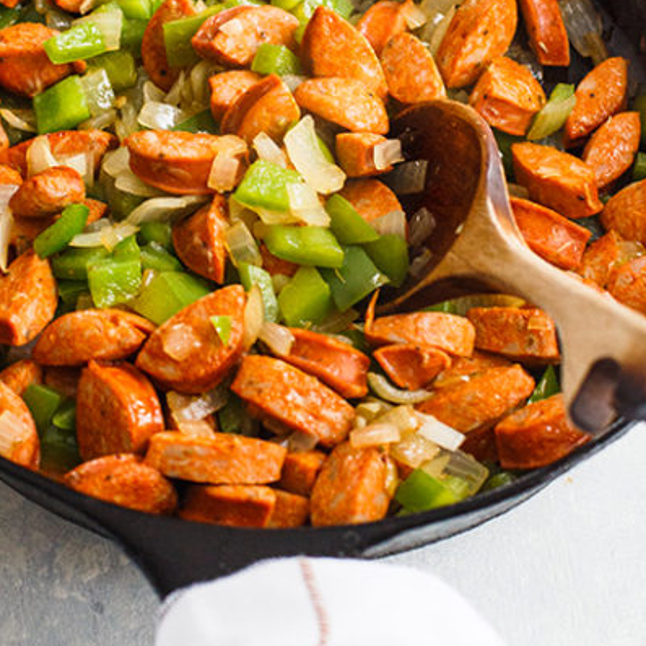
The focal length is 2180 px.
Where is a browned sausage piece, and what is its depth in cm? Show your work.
Location: (215, 458)
Opposite edges: (147, 453), (282, 462)
Size in the image = sqrt((282 - 147)**2 + (462 - 453)**2) = 135 px
Physical size ~ 3.2 cm
Distance = focal length * physical size / size in the image = 2180 * 3.2 / 135 = 51.7 cm
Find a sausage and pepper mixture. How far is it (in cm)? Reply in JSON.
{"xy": [244, 178], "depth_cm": 56.1}
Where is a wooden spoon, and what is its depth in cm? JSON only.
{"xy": [508, 266], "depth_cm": 53.0}
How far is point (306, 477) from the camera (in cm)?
53.1
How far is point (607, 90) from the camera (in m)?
0.606
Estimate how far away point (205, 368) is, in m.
0.537
